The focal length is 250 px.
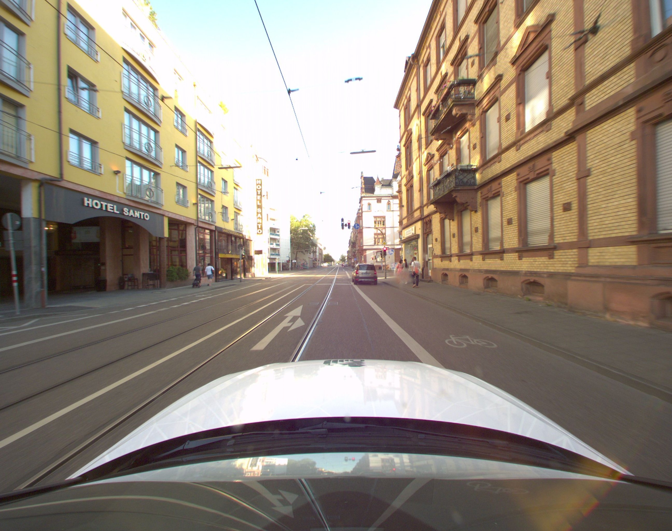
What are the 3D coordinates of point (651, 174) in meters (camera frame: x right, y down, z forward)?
(6.16, -1.75, 4.98)

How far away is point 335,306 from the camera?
28.6 ft

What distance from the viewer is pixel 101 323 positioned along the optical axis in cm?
623

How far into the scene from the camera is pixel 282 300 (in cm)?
1037

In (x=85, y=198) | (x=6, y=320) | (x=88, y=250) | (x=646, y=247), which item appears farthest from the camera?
(x=88, y=250)

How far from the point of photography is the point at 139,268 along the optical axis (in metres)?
17.7

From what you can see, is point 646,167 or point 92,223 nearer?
point 646,167

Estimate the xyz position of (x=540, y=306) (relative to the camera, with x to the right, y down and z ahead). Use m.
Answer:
(5.76, 1.21, 7.25)

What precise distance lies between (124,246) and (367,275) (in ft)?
58.3

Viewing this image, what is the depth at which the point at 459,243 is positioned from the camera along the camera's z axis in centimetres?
1305

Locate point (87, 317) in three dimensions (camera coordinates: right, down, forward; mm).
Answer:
(-7174, 1496, 7123)

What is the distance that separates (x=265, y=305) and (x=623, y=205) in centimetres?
991

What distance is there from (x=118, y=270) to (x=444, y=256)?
2186cm

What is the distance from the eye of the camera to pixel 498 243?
10.0 meters

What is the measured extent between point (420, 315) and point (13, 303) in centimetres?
1433

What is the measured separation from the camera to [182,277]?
746 inches

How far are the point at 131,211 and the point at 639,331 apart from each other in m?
20.4

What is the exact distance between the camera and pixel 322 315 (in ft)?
23.6

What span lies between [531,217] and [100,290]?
21096 millimetres

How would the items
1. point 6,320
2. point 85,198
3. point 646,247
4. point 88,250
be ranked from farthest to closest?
point 88,250 > point 85,198 > point 6,320 > point 646,247

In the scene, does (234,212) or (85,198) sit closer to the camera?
(85,198)

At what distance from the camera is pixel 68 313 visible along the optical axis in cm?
785
